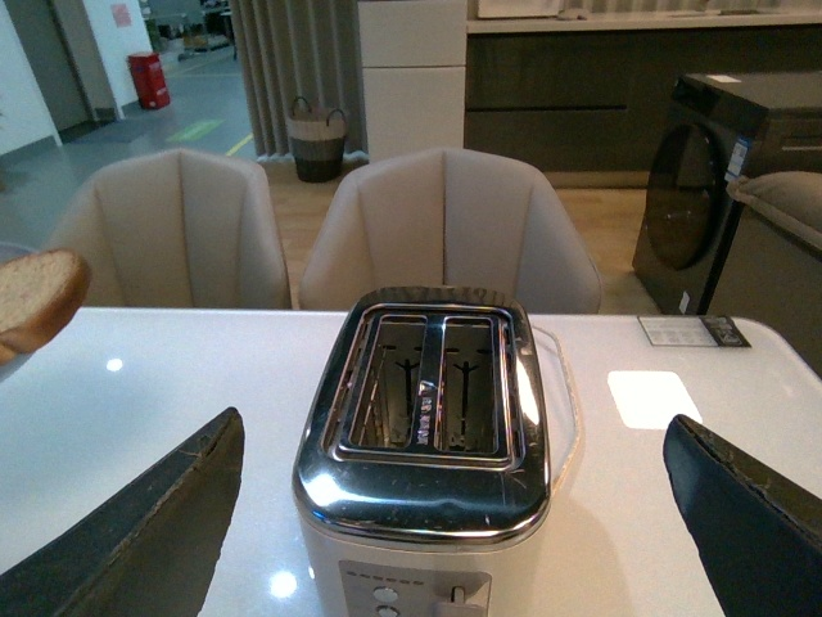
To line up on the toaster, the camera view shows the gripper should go down.
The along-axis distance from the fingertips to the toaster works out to 13 cm.
